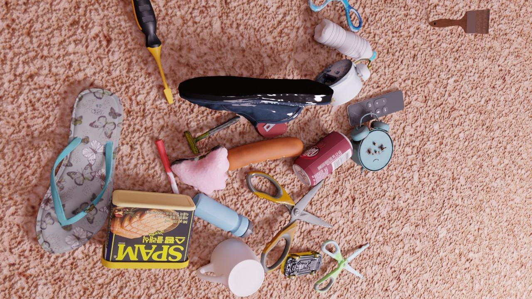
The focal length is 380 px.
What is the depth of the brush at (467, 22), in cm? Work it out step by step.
Edges: (429, 22), (489, 22)
True span across the line of sight ≈ 12.3 cm
Apparent span = 489 − 429 = 60 px
Depth = focal length × true span ÷ apparent span = 380 × 12.3 ÷ 60 = 77.9 cm
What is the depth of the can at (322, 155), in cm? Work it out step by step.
Edges: (297, 177), (348, 139)
True span across the line of sight ≈ 12.5 cm
Apparent span = √((348 − 297)² + (177 − 139)²) = 64 px
Depth = focal length × true span ÷ apparent span = 380 × 12.5 ÷ 64 = 74.2 cm
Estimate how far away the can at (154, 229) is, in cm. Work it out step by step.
Edges: (107, 227), (192, 227)
True span across the line of sight ≈ 13.8 cm
Apparent span = 192 − 107 = 85 px
Depth = focal length × true span ÷ apparent span = 380 × 13.8 ÷ 85 = 61.7 cm
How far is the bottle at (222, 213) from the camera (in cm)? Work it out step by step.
Edges: (192, 200), (252, 232)
True span across the line of sight ≈ 12.4 cm
Apparent span = √((252 − 192)² + (232 − 200)²) = 68 px
Depth = focal length × true span ÷ apparent span = 380 × 12.4 ÷ 68 = 69.3 cm
